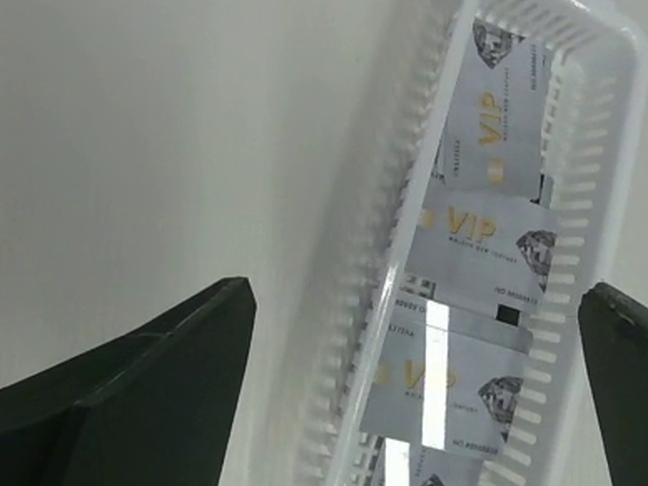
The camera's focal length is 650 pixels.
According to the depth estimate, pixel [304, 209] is 0.295 metres from the camera.
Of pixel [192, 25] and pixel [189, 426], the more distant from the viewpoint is pixel [192, 25].
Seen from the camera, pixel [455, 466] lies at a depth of 0.309 metres.
